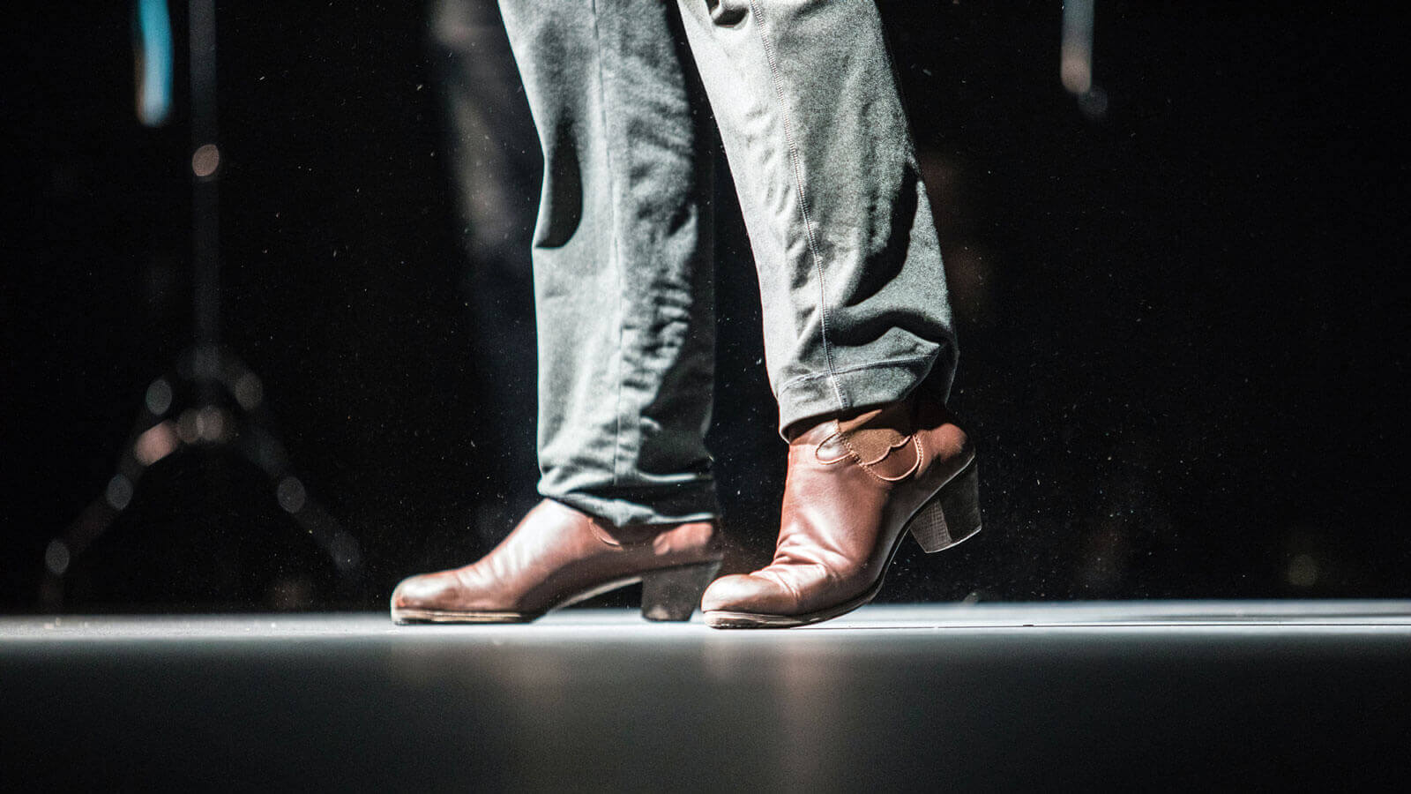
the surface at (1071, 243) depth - 1.50 m
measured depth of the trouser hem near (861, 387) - 1.13 m
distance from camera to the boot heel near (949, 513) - 1.19 m
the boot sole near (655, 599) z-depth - 1.33 m
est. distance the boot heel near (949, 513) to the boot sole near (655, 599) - 0.29 m
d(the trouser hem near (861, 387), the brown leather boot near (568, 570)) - 0.34 m
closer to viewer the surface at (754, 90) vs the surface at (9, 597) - the surface at (754, 90)
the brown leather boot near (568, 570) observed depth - 1.31 m
